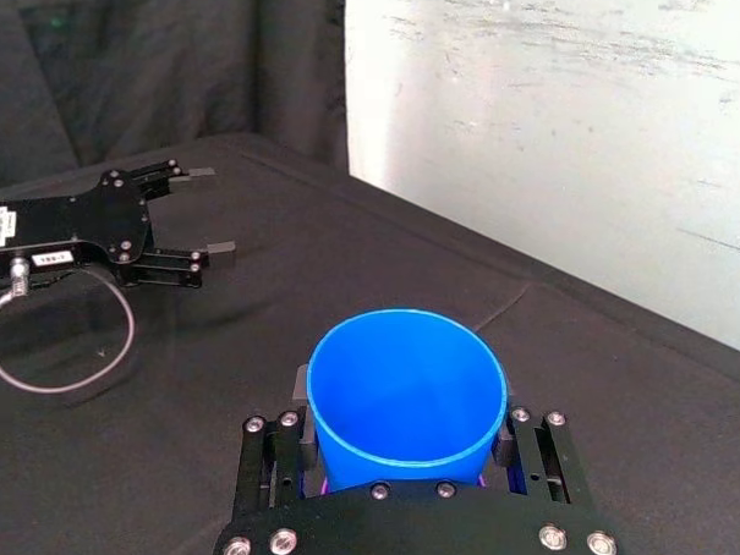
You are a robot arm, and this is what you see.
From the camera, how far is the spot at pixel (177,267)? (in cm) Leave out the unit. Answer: 30.5
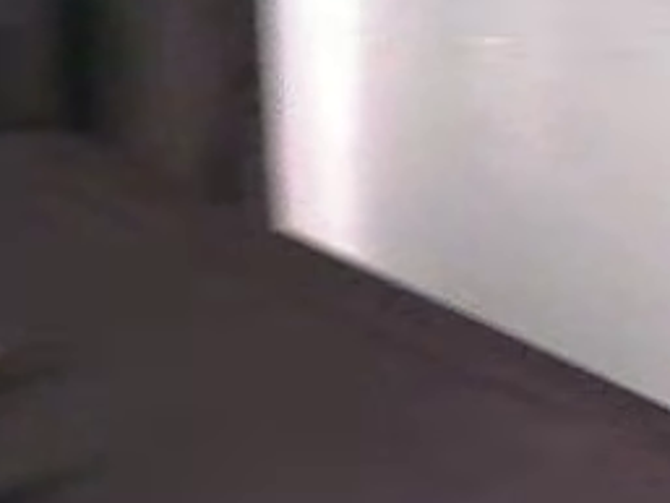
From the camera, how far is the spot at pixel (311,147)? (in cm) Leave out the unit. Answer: 110.9
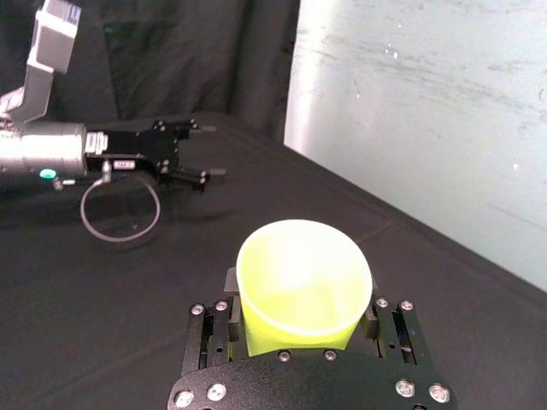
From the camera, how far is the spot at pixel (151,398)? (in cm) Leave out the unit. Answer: 25.6
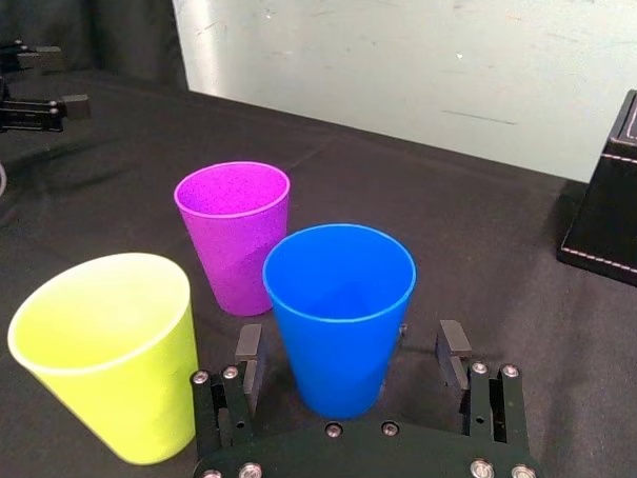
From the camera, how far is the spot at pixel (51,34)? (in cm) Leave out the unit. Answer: 72.8
